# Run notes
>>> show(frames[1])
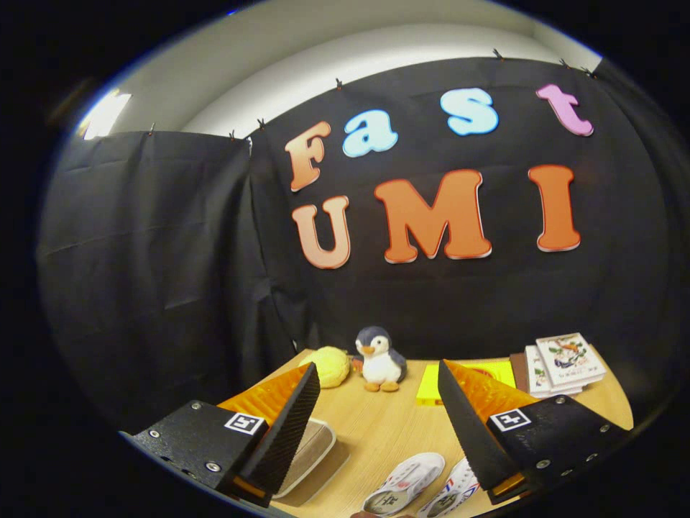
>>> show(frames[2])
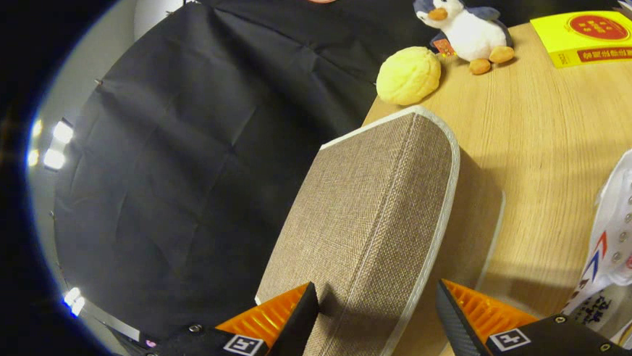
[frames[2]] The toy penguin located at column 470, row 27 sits 27.3 centimetres from the camera.
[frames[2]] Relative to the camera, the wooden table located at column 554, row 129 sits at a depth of 17.7 centimetres.
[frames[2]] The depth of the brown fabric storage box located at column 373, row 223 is 13.6 centimetres.
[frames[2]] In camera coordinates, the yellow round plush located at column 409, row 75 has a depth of 41.1 centimetres.
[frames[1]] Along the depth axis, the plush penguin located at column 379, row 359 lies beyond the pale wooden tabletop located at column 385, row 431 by 19.2 centimetres.
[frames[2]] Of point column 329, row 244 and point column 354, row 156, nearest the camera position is point column 329, row 244.
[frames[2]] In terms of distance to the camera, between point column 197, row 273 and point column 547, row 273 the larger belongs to point column 197, row 273.
